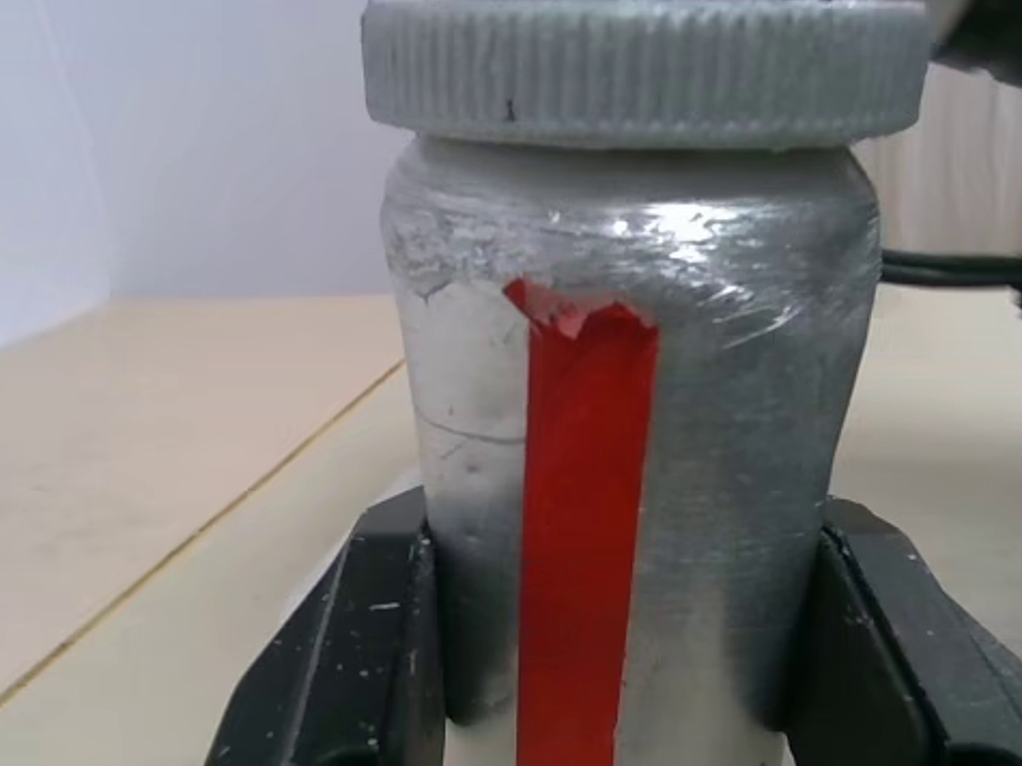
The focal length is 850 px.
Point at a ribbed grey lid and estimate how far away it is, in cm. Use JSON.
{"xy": [646, 67], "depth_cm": 5.6}
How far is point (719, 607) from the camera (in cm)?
7.2
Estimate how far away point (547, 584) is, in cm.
6.8
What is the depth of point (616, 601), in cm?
6.8
